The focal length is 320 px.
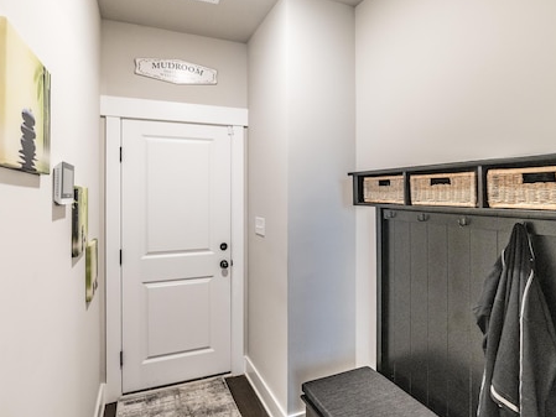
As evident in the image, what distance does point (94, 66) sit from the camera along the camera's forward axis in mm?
1980

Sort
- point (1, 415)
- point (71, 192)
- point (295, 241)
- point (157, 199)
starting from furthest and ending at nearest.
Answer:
1. point (157, 199)
2. point (295, 241)
3. point (71, 192)
4. point (1, 415)

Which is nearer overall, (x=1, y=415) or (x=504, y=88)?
(x=1, y=415)

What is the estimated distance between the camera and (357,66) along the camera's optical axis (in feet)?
7.16

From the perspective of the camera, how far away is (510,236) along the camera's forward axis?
51.2 inches

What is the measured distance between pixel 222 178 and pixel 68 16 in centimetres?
156

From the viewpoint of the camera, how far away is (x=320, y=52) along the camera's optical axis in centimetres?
207

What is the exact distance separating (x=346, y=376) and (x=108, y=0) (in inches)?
109

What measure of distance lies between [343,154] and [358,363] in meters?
1.41

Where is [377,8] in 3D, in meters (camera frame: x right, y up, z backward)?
(0.63, 1.29, -2.02)

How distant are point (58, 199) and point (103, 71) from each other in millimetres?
1648

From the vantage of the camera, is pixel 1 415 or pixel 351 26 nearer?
pixel 1 415

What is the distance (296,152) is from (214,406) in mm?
1860

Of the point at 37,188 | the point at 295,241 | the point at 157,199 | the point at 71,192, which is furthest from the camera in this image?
the point at 157,199

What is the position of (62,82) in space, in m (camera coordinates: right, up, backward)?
(-0.84, 0.49, -1.20)

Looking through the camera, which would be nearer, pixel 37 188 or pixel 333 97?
pixel 37 188

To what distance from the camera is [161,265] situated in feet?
8.28

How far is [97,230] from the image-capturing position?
224 cm

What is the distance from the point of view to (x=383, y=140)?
2.00m

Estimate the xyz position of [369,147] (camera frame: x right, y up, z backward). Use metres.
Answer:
(0.59, 0.40, -2.10)

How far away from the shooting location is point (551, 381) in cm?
116

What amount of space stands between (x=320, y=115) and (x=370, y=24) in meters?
0.69

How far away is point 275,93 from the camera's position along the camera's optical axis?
2.15 meters
